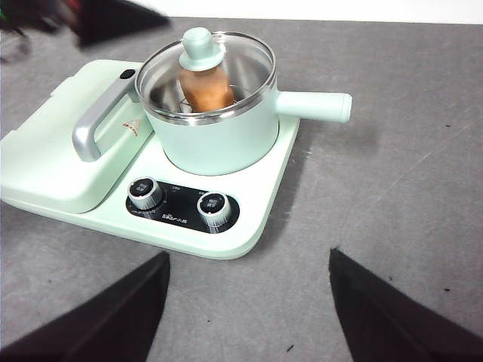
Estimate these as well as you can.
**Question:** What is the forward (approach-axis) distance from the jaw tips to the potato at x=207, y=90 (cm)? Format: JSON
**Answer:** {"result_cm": 28.2}

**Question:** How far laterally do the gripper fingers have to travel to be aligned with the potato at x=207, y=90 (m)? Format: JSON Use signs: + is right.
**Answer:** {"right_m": -0.045}

